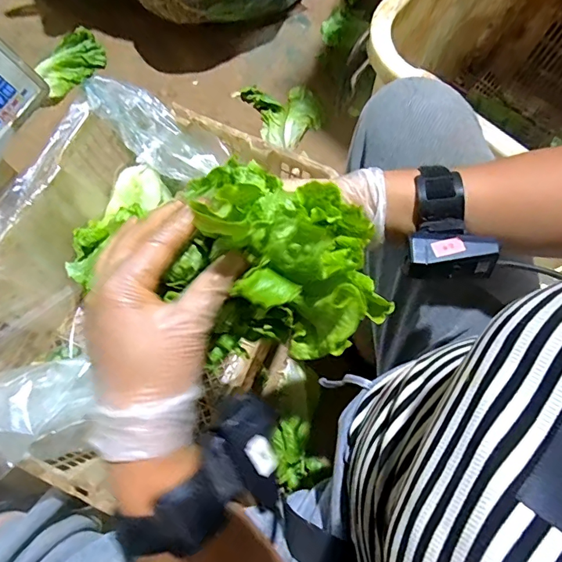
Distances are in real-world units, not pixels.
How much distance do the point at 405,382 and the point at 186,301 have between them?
0.209m

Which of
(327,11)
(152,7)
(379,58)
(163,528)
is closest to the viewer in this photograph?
(163,528)

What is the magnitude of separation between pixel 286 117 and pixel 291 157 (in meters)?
0.324

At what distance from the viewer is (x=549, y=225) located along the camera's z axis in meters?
0.343

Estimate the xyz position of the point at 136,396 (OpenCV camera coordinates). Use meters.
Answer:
(-0.075, 0.060, 0.229)

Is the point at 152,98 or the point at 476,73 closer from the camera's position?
the point at 152,98

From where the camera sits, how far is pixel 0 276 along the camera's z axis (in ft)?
1.785

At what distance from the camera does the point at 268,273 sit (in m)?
0.264

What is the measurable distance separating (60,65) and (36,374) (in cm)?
69.7

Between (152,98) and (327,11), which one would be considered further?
(327,11)

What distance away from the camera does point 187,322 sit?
24.6 cm

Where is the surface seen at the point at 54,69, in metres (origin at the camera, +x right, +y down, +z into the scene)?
(-0.443, -0.415, 0.862)

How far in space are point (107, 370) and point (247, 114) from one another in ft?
2.445

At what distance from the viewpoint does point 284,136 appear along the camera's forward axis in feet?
2.792

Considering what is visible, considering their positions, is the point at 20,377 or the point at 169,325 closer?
the point at 169,325

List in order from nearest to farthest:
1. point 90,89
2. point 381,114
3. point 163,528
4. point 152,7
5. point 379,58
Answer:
1. point 163,528
2. point 381,114
3. point 379,58
4. point 90,89
5. point 152,7

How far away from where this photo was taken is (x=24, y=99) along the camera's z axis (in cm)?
54.1

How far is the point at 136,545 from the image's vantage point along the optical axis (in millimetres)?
224

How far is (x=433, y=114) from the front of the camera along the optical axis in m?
0.410

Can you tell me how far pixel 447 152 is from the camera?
16.17 inches

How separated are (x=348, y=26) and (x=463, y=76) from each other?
0.853 ft

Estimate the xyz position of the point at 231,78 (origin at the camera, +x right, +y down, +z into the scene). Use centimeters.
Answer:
(-10.1, -41.0, 89.1)

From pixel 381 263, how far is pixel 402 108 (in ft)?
0.492
